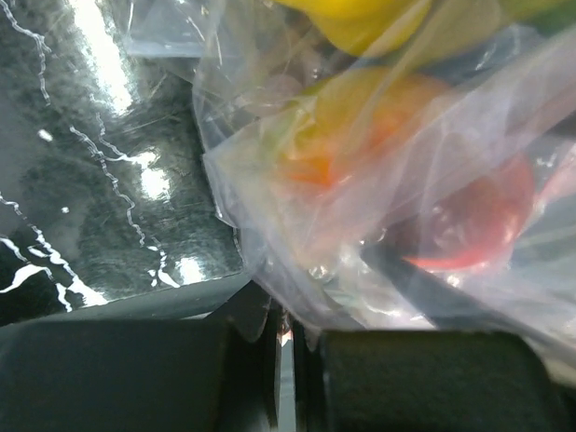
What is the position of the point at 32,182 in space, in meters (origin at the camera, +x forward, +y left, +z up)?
(0.131, 0.092, 0.012)

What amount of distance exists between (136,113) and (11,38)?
0.125 ft

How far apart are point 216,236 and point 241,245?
0.039ft

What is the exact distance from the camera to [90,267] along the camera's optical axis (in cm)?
15.6

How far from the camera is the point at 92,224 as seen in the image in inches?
5.71

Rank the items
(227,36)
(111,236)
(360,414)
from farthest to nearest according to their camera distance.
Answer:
(111,236) > (227,36) > (360,414)

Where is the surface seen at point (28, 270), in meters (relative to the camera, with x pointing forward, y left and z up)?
(0.151, 0.108, -0.023)

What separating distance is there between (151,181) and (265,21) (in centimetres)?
7.1

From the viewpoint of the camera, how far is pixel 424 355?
0.105 feet

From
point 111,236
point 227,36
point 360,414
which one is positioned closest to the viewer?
point 360,414

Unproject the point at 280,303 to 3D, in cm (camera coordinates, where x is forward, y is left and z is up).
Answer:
(9.4, 0.2, -2.3)

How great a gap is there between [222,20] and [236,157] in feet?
0.14

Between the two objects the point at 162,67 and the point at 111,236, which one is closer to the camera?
the point at 162,67

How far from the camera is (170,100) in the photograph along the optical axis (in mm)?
124

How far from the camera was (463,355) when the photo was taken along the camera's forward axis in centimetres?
3.2

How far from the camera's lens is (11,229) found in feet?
0.46

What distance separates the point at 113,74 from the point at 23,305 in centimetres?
11.4

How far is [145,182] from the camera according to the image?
140 millimetres

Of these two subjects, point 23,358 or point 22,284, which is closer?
point 23,358

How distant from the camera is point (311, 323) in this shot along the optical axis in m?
0.08

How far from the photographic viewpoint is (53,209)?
13.8 centimetres

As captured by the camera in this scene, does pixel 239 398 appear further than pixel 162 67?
No
